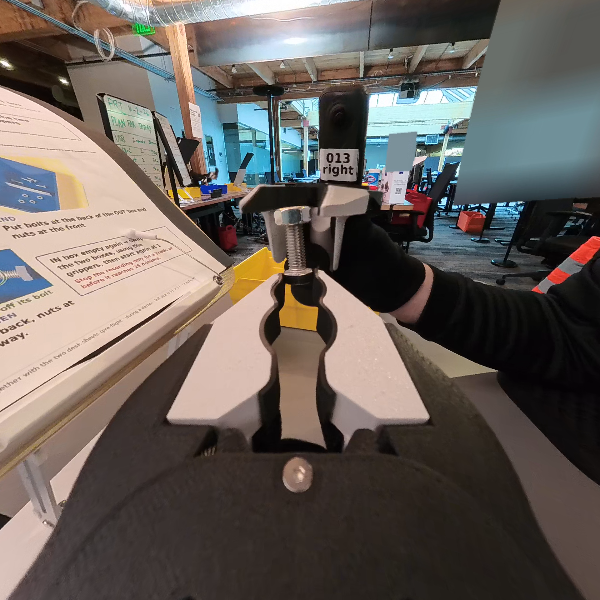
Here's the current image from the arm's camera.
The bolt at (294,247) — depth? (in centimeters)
about 13.0 cm

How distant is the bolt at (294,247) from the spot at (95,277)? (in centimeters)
about 17.0 cm

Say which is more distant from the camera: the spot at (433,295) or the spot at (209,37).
the spot at (209,37)

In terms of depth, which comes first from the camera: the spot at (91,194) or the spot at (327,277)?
the spot at (327,277)

